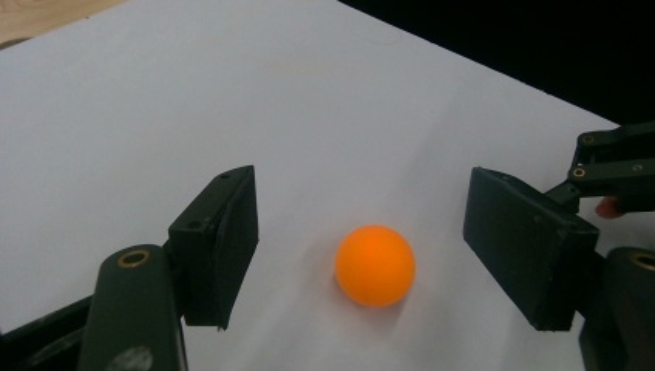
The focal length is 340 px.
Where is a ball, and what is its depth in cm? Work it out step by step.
Pixel: (376, 265)
Edges: (374, 224), (374, 306)
Apparent size = 306 - 224 = 82 px
Real size: about 3.8 cm
Depth = focal length * real size / apparent size = 340 * 3.8 / 82 = 15.8 cm
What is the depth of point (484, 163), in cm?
25.5
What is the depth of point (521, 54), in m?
0.400
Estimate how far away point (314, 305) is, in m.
0.172
